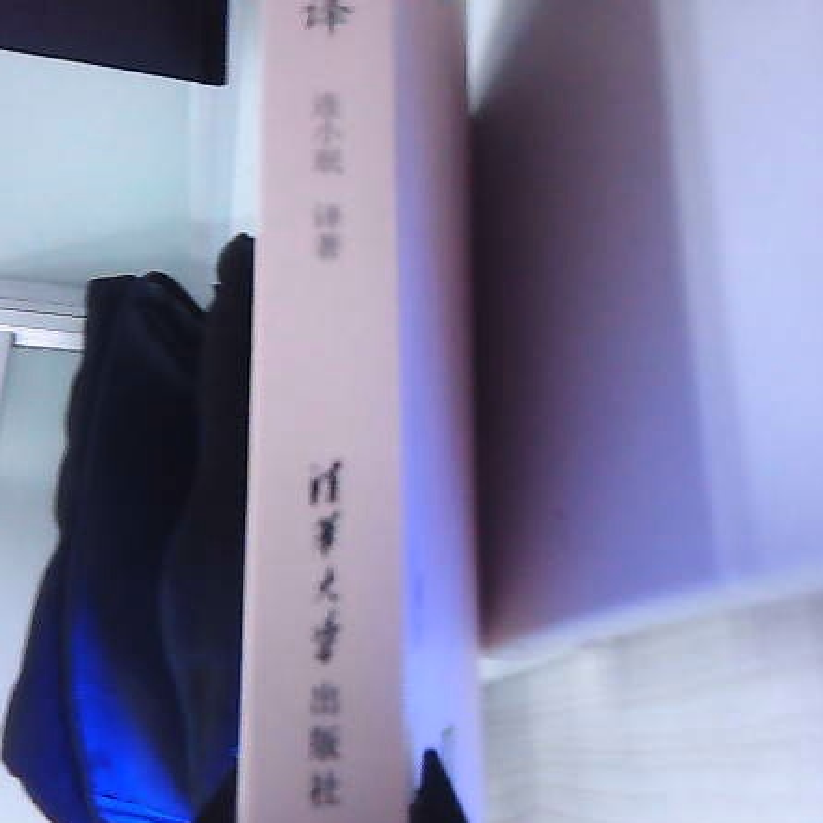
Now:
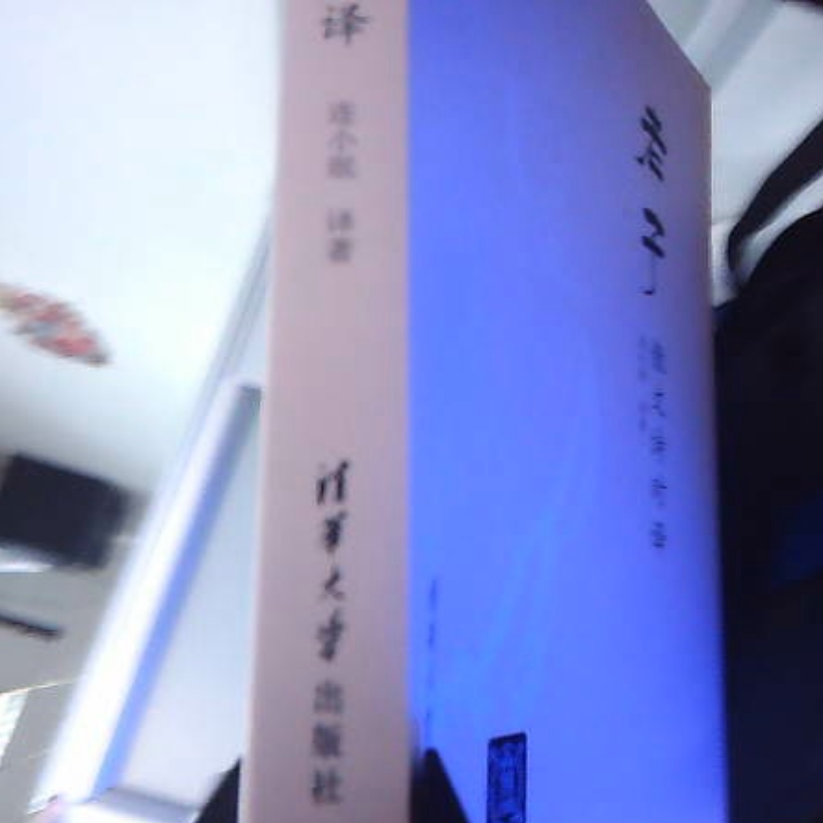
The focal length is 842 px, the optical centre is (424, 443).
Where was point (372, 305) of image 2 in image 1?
moved
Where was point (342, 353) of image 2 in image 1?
moved
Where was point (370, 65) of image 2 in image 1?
moved
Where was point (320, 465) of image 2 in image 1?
moved
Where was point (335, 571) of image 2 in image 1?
moved
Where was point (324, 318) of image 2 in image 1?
moved
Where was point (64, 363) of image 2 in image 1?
out of view
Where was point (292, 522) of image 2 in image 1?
moved
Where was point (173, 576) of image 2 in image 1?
out of view
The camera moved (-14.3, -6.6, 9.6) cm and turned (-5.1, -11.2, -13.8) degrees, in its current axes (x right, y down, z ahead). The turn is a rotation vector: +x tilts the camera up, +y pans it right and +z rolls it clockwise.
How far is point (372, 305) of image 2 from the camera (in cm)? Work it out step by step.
Match in image 1: it moved, so can't triangulate
Depth by eye ≈ 10.0 cm
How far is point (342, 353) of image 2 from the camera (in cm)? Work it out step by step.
Match in image 1: it moved, so can't triangulate
Depth by eye ≈ 9.9 cm
